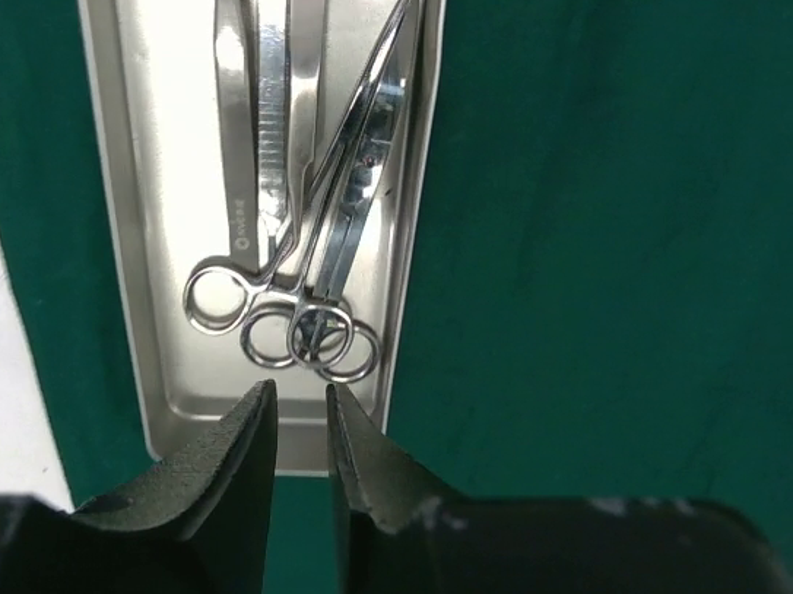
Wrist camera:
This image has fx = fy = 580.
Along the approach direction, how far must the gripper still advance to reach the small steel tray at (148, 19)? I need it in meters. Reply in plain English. Counting only the direction the gripper points, the small steel tray at (148, 19) is ahead of the jaw tips by 0.089 meters.
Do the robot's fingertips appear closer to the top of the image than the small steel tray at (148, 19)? No.
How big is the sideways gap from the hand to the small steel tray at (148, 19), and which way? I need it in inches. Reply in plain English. The TCP must translate sideways to align with the small steel tray at (148, 19), by 1.8 inches to the left.
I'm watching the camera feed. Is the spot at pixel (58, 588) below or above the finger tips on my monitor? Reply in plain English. The spot at pixel (58, 588) appears below the finger tips in the frame.
